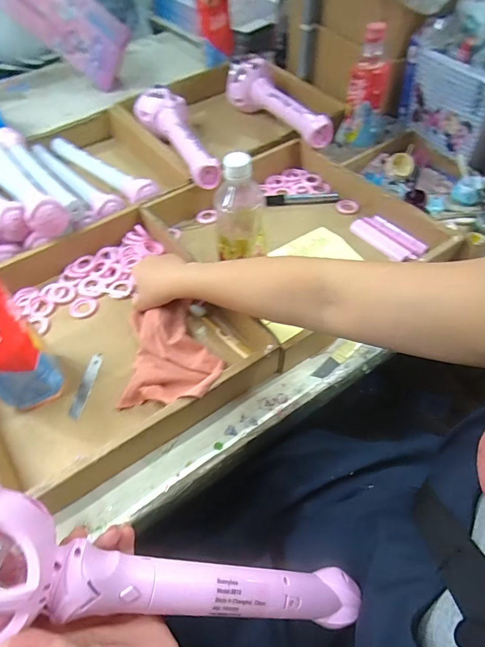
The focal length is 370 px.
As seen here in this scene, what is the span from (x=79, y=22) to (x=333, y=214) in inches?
28.51

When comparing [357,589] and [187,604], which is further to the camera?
[357,589]

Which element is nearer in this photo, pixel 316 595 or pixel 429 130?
pixel 316 595

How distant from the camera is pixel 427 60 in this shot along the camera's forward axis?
722 millimetres

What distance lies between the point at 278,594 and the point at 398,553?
102mm

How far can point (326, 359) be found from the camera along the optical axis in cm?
51.0

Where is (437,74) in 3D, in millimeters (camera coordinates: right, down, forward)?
(327, -397, 718)

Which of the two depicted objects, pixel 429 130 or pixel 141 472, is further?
pixel 429 130

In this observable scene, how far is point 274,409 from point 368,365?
0.498ft

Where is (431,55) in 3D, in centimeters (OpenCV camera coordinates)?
(31.4, -42.6, 71.9)

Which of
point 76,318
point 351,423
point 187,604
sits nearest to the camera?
point 187,604

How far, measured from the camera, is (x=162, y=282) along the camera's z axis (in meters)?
0.498

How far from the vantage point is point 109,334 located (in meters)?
0.545

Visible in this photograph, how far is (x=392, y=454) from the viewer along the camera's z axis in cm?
49.5

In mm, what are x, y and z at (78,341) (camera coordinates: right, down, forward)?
(-232, 36, 535)

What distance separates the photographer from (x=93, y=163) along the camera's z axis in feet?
2.579

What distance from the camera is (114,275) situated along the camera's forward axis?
0.619 metres

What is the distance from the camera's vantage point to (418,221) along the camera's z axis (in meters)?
0.640

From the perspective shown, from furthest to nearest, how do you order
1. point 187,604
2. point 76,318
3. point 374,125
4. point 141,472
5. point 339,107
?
point 339,107, point 374,125, point 76,318, point 141,472, point 187,604

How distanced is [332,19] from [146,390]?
741mm

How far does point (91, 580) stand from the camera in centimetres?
21.5

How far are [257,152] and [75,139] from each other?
40.6 centimetres

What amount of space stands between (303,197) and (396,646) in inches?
27.26
